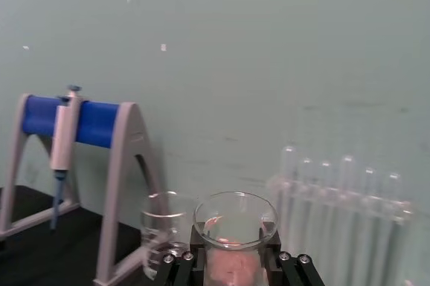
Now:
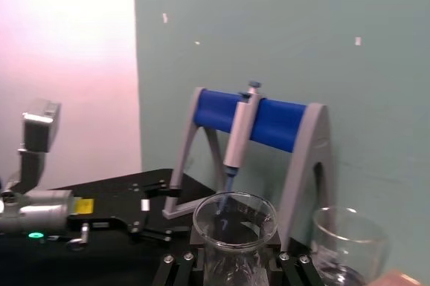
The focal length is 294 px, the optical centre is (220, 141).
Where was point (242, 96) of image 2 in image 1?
[61, 99]
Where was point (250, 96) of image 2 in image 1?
[69, 99]
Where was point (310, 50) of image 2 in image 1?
[130, 56]
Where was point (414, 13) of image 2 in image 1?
[197, 27]
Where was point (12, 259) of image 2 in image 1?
out of view
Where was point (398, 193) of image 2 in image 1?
[207, 172]
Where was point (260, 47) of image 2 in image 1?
[87, 52]
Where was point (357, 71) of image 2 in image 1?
[166, 74]
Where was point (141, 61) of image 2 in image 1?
out of view
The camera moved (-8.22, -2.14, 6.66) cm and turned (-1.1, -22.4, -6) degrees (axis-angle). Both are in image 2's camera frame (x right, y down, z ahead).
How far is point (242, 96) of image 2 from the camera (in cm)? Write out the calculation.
In image 1: (61, 99)
Lens distortion: small
Without the rotation = (61, 99) rotated by (1.1, 22.4, 6) degrees = (193, 89)
Disparity in x = 193 - 242 = -49 px
Pixels from centre = 193 - 220 = -27 px
Depth = (focal length * move right - pixels from centre * move ahead) / disparity = (294 * (-8.22) - (-27) * 6.66) / (-49) = (-2416.68 - (-179.82)) / (-49) = -2236.86 / (-49) = 45.7 cm
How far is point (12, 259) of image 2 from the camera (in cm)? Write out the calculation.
In image 1: out of view, so can't triangulate
Depth: about 46.8 cm
